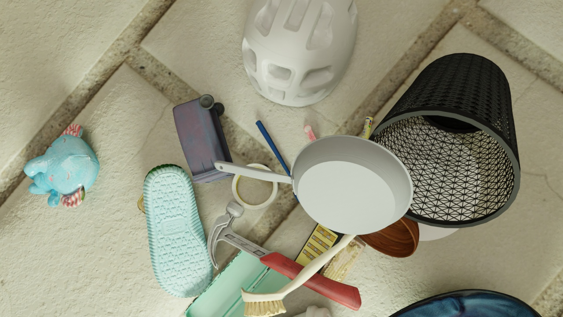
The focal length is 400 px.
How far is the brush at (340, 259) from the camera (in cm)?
79.0
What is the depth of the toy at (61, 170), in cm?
83.7
